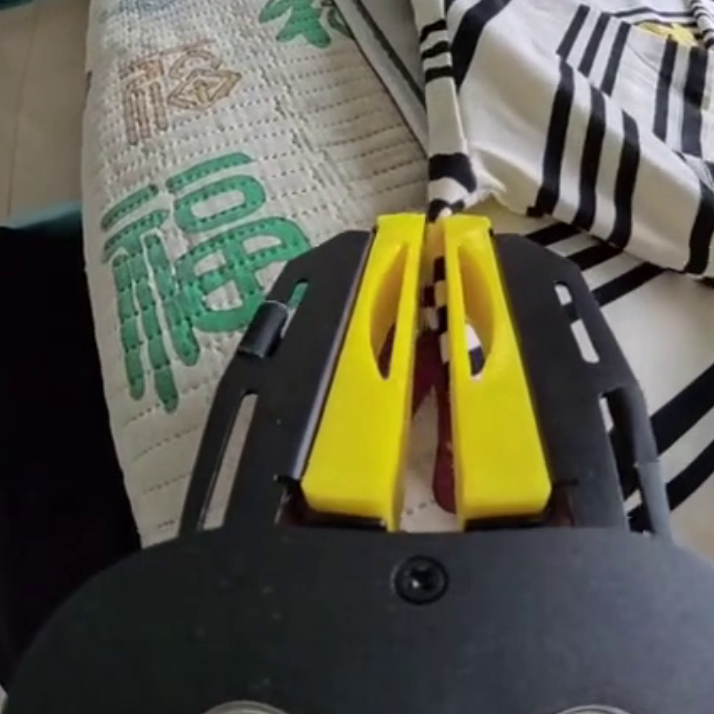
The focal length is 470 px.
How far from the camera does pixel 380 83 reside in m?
0.254

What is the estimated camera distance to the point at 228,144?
9.26 inches

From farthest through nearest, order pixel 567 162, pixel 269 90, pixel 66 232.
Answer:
pixel 66 232 > pixel 269 90 > pixel 567 162

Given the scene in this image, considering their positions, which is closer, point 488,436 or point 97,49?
point 488,436

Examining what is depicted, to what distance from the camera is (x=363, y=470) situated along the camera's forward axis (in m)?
0.073

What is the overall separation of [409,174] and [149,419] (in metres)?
0.169

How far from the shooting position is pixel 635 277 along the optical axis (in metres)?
0.197

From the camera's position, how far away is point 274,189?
22.3 cm

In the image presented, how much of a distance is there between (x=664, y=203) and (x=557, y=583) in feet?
0.658

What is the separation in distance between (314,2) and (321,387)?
1.073 ft

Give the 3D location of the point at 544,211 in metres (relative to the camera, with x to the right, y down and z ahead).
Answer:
(0.088, -0.065, 0.202)

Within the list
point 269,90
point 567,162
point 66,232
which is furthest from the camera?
point 66,232

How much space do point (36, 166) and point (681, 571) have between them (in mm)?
1181

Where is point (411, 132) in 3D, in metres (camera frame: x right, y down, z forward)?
(0.028, -0.123, 0.240)

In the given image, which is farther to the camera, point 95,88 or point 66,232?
point 66,232

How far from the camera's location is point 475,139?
0.200 m

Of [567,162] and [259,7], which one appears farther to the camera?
[259,7]

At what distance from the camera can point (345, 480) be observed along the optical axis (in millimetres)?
73

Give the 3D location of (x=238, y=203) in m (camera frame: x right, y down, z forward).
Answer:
(-0.059, -0.071, 0.220)

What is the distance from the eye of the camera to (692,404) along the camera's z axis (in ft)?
0.579

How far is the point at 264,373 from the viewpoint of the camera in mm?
86

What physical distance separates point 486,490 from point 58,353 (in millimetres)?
419

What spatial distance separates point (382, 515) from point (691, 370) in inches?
7.15
